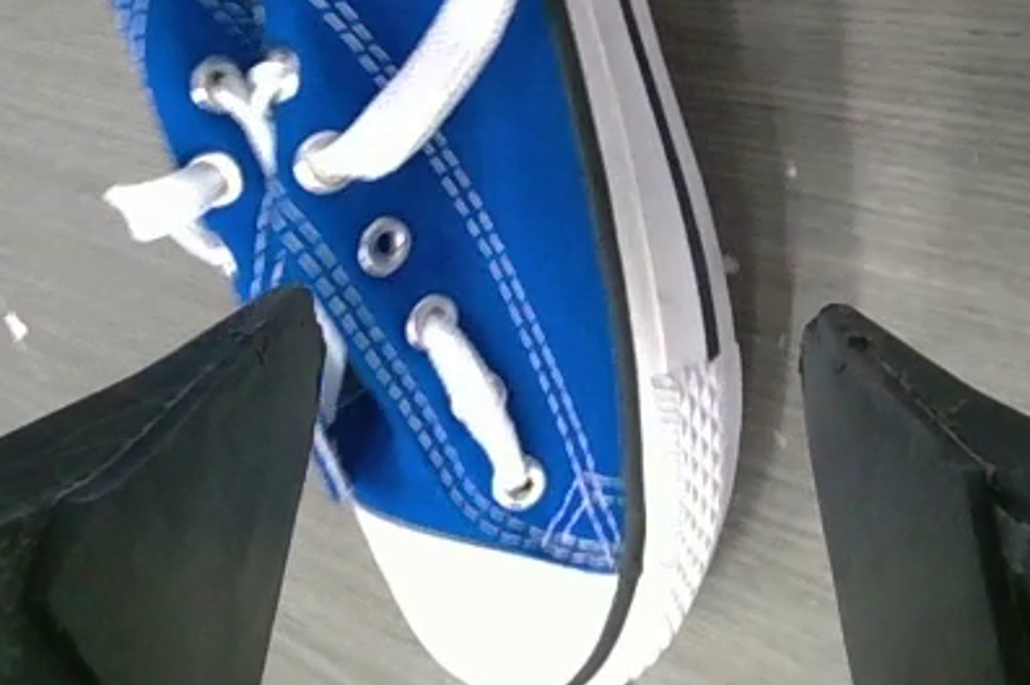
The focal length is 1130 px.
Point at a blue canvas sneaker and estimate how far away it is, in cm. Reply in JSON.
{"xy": [393, 50], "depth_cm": 17.7}
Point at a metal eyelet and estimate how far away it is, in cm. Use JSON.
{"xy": [385, 242], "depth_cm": 19.1}
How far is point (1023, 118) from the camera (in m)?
0.18
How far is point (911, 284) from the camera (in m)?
0.20
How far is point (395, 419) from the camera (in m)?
0.21
